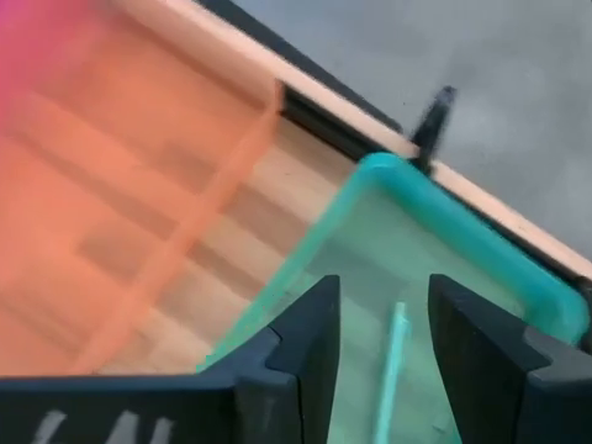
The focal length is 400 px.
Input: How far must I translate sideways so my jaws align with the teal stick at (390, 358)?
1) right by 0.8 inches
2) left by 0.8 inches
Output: 1
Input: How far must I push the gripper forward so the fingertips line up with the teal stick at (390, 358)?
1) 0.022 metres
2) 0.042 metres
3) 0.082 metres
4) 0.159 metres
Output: 4
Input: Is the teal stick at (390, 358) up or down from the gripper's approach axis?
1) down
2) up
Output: 1
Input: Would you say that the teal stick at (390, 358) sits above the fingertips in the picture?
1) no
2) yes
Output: 1
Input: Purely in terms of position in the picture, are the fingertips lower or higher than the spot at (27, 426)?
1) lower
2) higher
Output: 2
